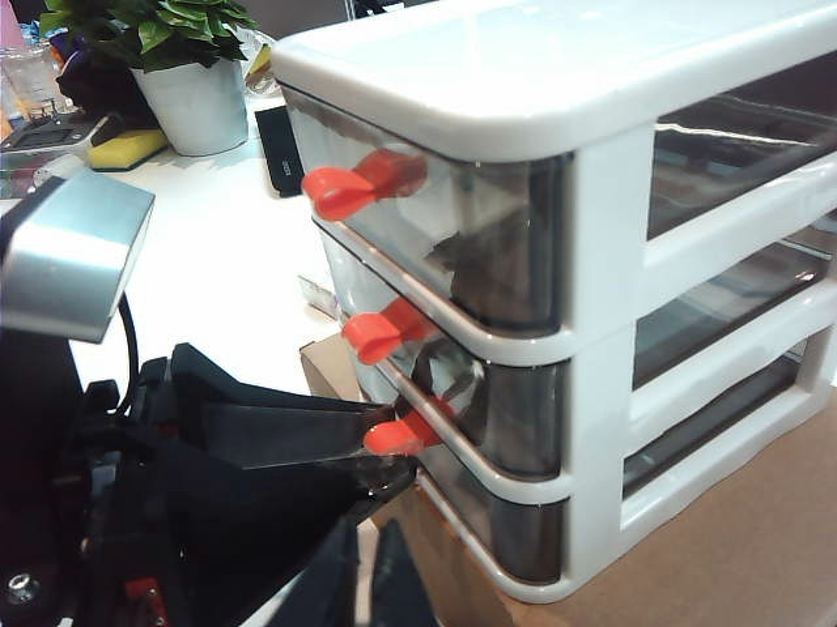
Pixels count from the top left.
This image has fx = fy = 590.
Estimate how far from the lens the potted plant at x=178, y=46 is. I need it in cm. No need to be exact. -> 82 cm
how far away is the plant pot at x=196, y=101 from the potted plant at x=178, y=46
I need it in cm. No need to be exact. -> 8 cm
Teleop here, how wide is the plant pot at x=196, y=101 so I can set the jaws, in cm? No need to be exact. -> 13 cm
